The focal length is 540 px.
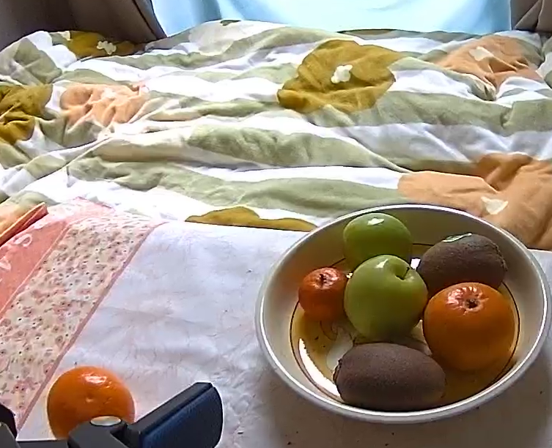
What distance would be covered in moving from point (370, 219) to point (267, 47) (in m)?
0.974

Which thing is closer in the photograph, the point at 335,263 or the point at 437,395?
the point at 437,395

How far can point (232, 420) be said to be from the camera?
1.143 ft

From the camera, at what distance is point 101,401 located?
32.8cm

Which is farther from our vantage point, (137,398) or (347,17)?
(347,17)

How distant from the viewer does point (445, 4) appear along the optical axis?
4.730 feet

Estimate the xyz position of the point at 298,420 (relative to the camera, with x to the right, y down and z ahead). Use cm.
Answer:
(1.2, 12.6, 33.7)

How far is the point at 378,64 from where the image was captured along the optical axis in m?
1.036

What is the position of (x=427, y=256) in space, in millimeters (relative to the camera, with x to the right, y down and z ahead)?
(108, 23, 379)

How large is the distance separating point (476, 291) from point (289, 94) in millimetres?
839

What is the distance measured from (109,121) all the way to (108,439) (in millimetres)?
1192

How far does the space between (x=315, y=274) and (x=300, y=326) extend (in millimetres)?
40

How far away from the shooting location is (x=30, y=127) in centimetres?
120.3

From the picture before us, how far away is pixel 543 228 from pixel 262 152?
0.499 m

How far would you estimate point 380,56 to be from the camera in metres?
1.056

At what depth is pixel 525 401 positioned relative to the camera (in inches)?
12.12

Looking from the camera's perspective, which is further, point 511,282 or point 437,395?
point 511,282

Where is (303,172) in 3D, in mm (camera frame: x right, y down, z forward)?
(43, -83, 879)

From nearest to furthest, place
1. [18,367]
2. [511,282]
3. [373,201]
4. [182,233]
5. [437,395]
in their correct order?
[437,395] → [511,282] → [18,367] → [182,233] → [373,201]

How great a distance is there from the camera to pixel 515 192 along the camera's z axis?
2.415 ft

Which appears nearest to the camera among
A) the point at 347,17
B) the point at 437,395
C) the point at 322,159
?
the point at 437,395

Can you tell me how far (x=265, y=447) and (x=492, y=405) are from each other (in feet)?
0.484

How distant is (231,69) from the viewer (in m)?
1.301
